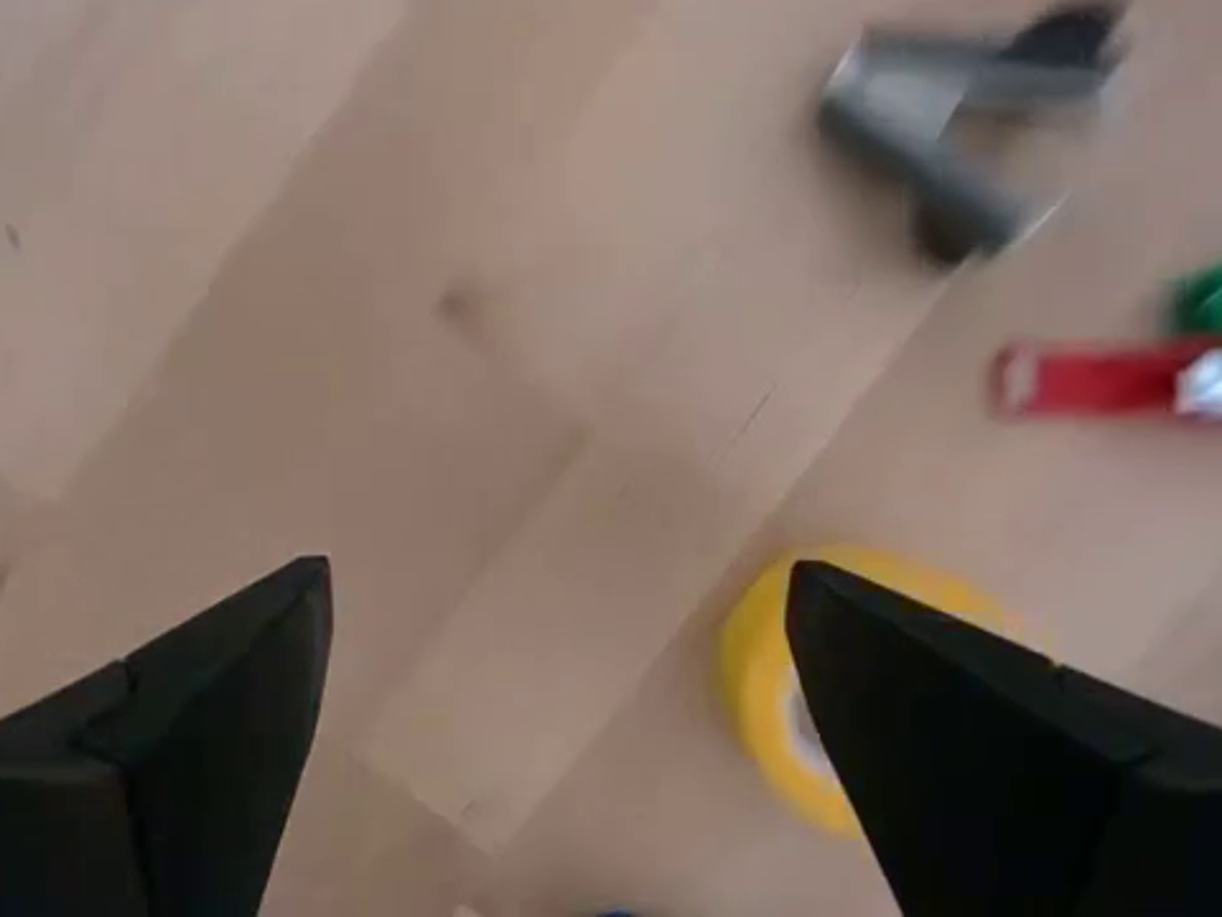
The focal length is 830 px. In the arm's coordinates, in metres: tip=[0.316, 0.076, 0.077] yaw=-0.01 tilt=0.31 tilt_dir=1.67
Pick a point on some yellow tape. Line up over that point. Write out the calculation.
Yellow tape: pixel (759, 673)
Going straight down, the gripper lands at: (548, 519)
Gap right in the image: about 0.051 m
Gap up in the image: about -0.036 m
Image right, in the arm's axes = (cos(yaw), sin(yaw)) = (cos(-0.01), sin(-0.01)) = (1.000, -0.010)
Image up, in the arm's axes = (-sin(yaw), cos(yaw)) = (0.010, 1.000)
Move = gap right * image right + gap up * image up = 0.051 * (1.000, -0.010) + (-0.036) * (0.010, 1.000) = (0.051, -0.037) m
Goal = tip + move = (0.316, 0.076) + (0.051, -0.037) = (0.367, 0.039) m
Distance to move = sqrt(0.051^2 + (-0.037)^2) = 0.063 m
Lined up before moving (within 0.02 m)? 0.063 >= 0.02, so no
